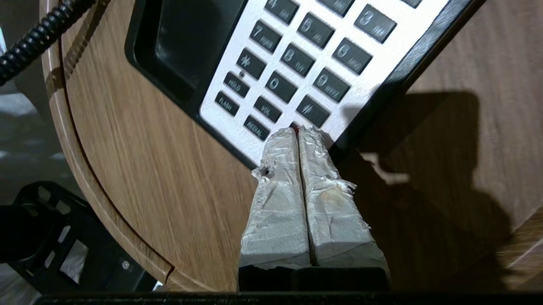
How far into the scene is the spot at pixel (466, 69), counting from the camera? roughly 0.131 metres
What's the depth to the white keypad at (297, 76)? roughly 0.129 metres
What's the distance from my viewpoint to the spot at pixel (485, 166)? roughly 0.135 metres
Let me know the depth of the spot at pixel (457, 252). roughly 0.152 metres
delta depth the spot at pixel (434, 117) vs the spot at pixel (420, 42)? roughly 0.039 metres
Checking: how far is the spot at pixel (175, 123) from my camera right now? roughly 0.203 metres
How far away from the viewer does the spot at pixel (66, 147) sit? roughly 0.251 metres
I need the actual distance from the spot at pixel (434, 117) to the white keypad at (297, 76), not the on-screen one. roughly 0.075 metres
